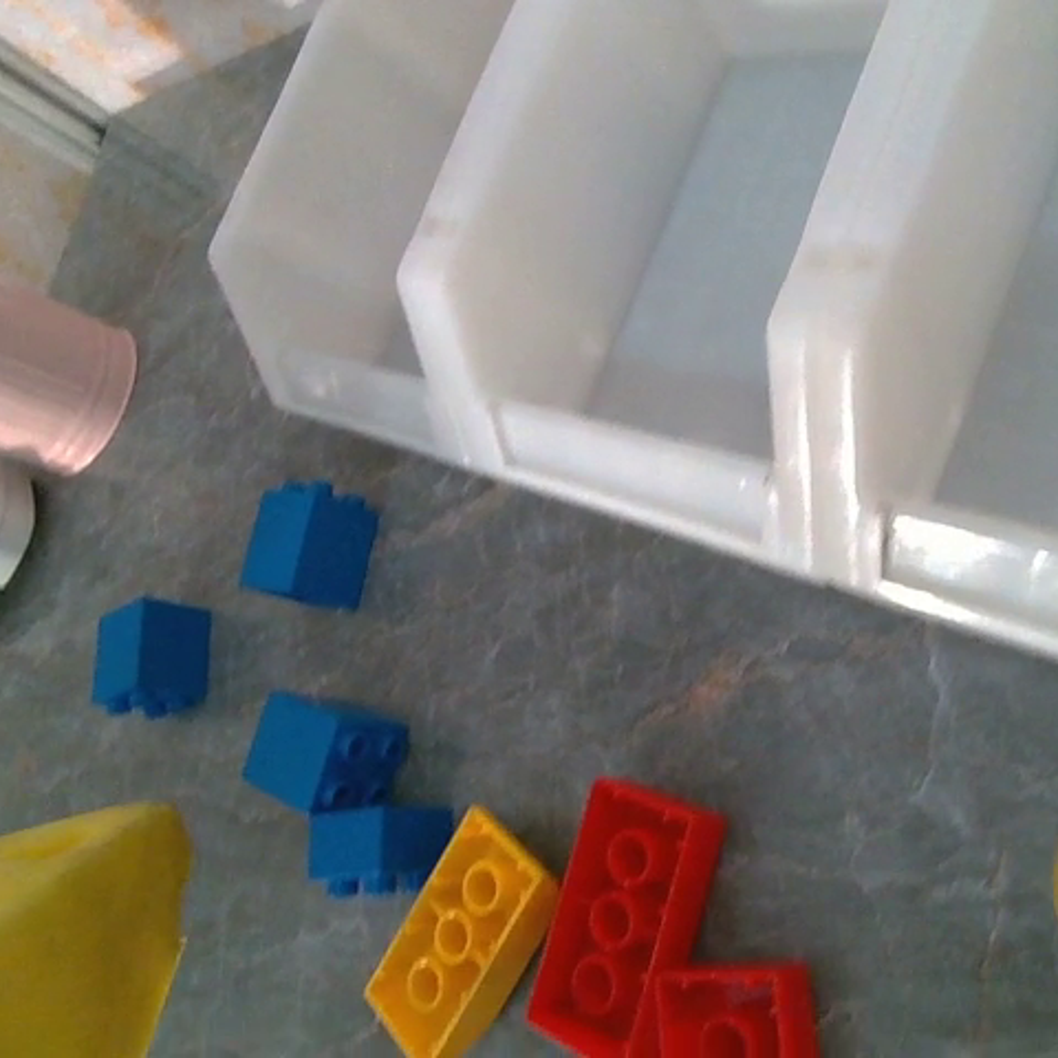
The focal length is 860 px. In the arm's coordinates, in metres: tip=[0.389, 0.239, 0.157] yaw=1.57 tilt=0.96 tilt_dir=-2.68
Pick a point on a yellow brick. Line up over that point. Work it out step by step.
Yellow brick: at (444, 981)
Spot straight below the gripper: (940, 850)
Error right in the picture ≈ -0.132 m
Error up in the picture ≈ -0.033 m
Picture right, in the arm's axes = (cos(yaw), sin(yaw)) = (cos(1.57), sin(1.57)) = (0.001, 1.000)
Picture up, in the arm's axes = (-sin(yaw), cos(yaw)) = (-1.000, 0.001)
Move = error right × picture right + error up × picture up = -0.132 × (0.001, 1.000) + (-0.033) × (-1.000, 0.001) = (0.033, -0.132) m
Goal = tip + move = (0.389, 0.239) + (0.033, -0.132) = (0.422, 0.107) m
Length of the move = √(0.033² + (-0.132)²) = 0.136 m
Already lined up (within 0.02 m)? 0.136 ≥ 0.02, so no
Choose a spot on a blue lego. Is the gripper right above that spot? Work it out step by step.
Blue lego: at (311, 538)
Spot straight below the gripper: (940, 850)
Error right in the picture ≈ -0.200 m
Error up in the picture ≈ 0.108 m
Picture right, in the arm's axes = (cos(yaw), sin(yaw)) = (cos(1.57), sin(1.57)) = (0.001, 1.000)
Picture up, in the arm's axes = (-sin(yaw), cos(yaw)) = (-1.000, 0.001)
Move = error right × picture right + error up × picture up = -0.200 × (0.001, 1.000) + 0.108 × (-1.000, 0.001) = (-0.108, -0.200) m
Goal = tip + move = (0.389, 0.239) + (-0.108, -0.200) = (0.281, 0.039) m
Length of the move = √((-0.108)² + (-0.200)²) = 0.227 m
Lined up (within 0.02 m)? 0.227 ≥ 0.02, so no
